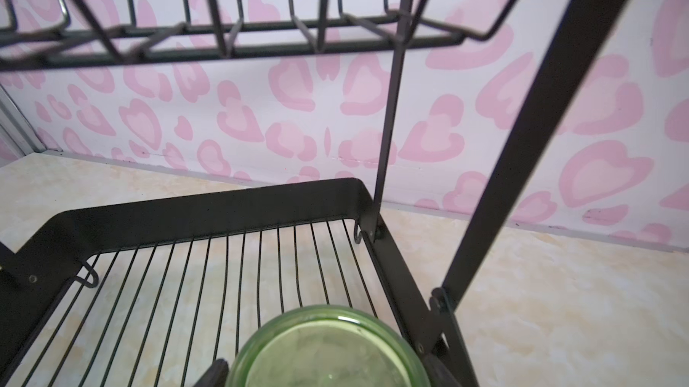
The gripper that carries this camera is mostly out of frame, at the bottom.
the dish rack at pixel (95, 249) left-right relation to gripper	left
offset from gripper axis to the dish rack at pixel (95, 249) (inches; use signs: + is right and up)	(-8.8, -1.6)
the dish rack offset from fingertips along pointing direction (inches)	6.0
